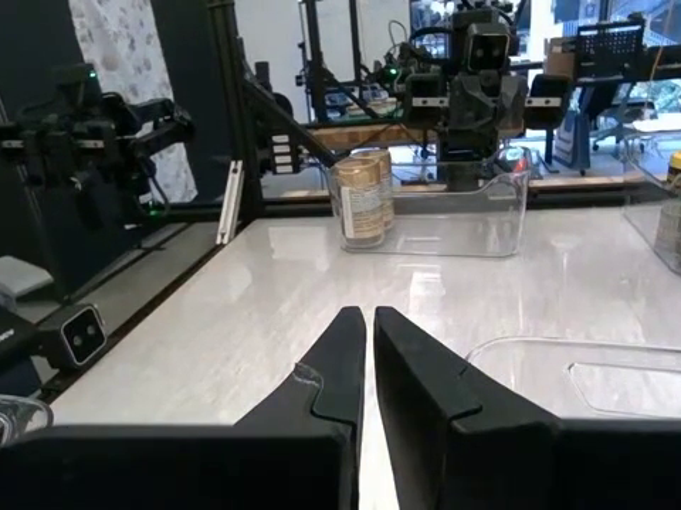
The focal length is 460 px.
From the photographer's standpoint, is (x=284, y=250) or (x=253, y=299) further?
(x=284, y=250)

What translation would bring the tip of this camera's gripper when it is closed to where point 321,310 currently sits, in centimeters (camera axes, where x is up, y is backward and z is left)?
(-4.0, -37.3, 2.9)

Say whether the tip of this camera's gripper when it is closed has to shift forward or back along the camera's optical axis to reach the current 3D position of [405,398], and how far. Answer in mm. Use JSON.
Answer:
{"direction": "back", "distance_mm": 33}

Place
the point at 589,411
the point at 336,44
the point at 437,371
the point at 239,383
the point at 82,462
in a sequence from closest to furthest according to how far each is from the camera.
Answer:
the point at 82,462 → the point at 437,371 → the point at 589,411 → the point at 239,383 → the point at 336,44

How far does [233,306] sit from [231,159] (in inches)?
14.12

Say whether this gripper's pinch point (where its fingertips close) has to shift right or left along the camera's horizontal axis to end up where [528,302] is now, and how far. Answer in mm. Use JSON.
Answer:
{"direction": "right", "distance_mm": 177}

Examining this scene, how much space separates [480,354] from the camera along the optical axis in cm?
38.5

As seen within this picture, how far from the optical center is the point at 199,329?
473 mm

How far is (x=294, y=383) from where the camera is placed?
6.9 cm

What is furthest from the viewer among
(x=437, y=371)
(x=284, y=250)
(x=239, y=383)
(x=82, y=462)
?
(x=284, y=250)

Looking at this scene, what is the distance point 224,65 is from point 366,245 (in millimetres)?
376

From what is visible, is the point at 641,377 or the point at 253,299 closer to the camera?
the point at 641,377

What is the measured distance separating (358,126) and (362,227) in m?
1.321

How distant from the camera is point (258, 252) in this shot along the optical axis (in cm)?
66.4

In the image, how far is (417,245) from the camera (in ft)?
2.025

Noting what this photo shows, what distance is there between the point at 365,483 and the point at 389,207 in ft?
1.346

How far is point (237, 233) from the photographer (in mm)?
763

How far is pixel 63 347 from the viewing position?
0.404 m

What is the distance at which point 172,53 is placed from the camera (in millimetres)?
3218

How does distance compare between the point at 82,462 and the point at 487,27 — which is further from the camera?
the point at 487,27

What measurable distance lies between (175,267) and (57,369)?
24.9 centimetres

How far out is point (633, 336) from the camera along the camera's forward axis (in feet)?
1.270

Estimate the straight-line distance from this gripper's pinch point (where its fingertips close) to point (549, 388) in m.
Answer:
0.283

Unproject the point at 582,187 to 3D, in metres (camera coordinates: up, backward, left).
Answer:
(0.106, -0.727, -0.381)

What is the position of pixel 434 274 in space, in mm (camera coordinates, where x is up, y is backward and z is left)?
(-22, -538, -110)

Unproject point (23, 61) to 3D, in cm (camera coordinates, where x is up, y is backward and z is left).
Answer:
(103.4, -240.0, 169.3)

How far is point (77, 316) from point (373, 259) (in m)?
0.339
